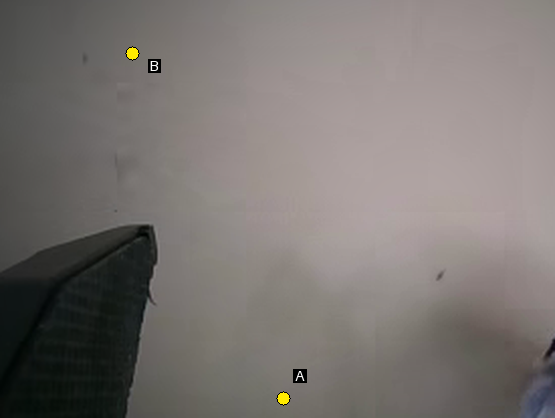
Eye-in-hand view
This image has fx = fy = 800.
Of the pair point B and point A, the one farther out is point B.
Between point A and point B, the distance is 82 millimetres.
